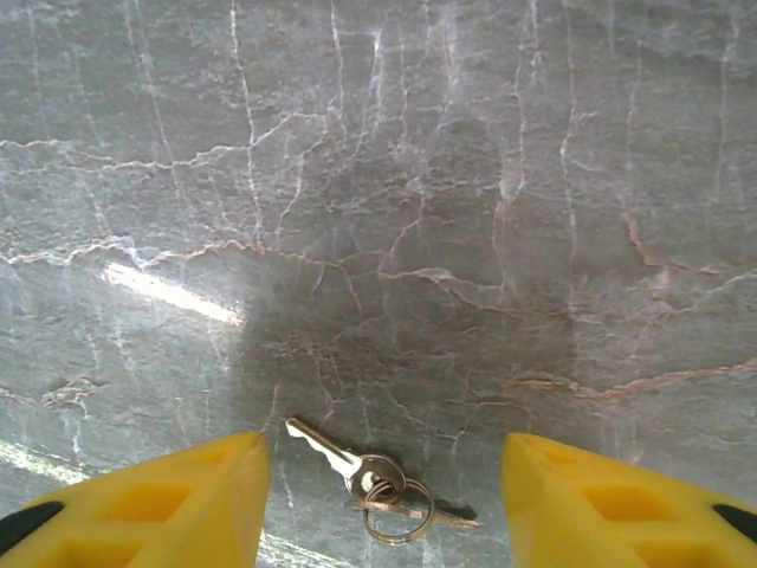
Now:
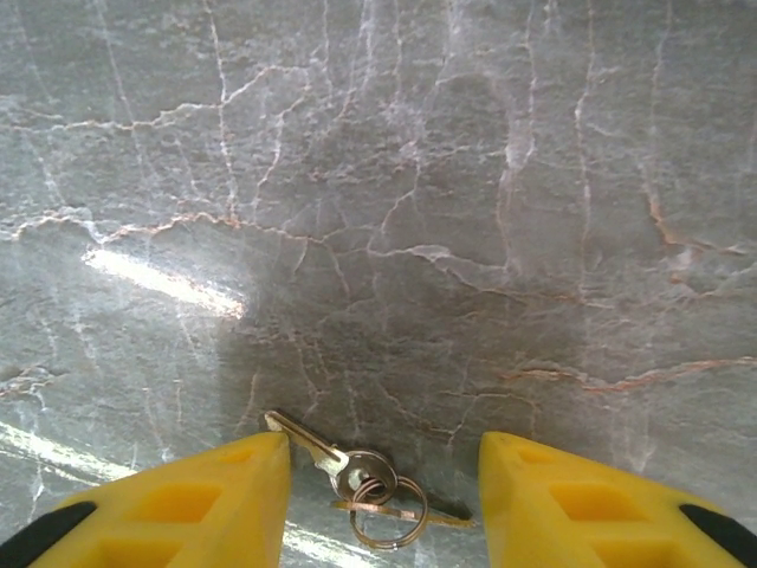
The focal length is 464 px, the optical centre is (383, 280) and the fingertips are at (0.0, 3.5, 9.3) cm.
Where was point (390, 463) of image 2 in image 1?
[399, 466]
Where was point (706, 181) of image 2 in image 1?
[679, 210]
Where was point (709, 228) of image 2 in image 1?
[683, 251]
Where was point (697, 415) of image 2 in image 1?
[680, 422]
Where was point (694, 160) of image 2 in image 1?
[667, 191]
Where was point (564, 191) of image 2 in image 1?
[552, 219]
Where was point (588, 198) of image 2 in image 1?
[574, 225]
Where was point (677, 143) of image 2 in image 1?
[651, 177]
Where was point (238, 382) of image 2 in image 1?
[261, 392]
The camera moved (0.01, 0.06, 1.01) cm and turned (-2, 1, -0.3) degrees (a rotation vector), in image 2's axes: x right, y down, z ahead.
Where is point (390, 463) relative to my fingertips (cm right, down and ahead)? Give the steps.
In image 1: (399, 466)
Lens distortion: small
Without the rotation = (399, 466) rotated by (2, -1, 0.3) degrees = (390, 447)
Shift in y = 447 − 463 = -16 px
Pixels from centre = 447 − 280 = 167 px
Depth = (focal length × move down − pixels from centre × move ahead) / shift = (464 × 0.06 − 167 × 1.01) / (-16) = (27.84 − 168.67) / (-16) = -140.83 / (-16) = 8.8 cm
Right of the camera = (x − centre x) × depth / focal length = (390 − 383) × 8.8 / 464 = 0.1 cm
Down from the camera = (y − centre y) × depth / focal length = (463 − 280) × 8.8 / 464 = 3.5 cm
From the fingertips = (right, down, depth) − fingertips = (0.1, 3.5, 8.8) − (0.0, 3.5, 9.3) = (0.1, 0.0, -0.5) cm
Between the fingers? yes
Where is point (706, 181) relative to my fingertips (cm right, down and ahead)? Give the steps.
In image 1: (679, 210)
Lens distortion: small
Without the rotation = (679, 210) rotated by (2, -1, 0.3) degrees = (670, 196)
Shift in x = 670 − 706 = -36 px
Pixels from centre = 670 − 383 = 287 px
Depth = (focal length × move right − pixels from centre × move ahead) / shift = (464 × 0.01 − 287 × 1.01) / (-36) = (4.64 − 289.87) / (-36) = -285.23 / (-36) = 7.9 cm
Right of the camera = (x − centre x) × depth / focal length = (706 − 383) × 7.9 / 464 = 5.5 cm
Down from the camera = (y − centre y) × depth / focal length = (181 − 280) × 7.9 / 464 = -1.7 cm
From the fingertips = (right, down, depth) − fingertips = (5.5, -1.7, 7.9) − (0.0, 3.5, 9.3) = (5.5, -5.2, -1.4) cm
Between the fingers? no
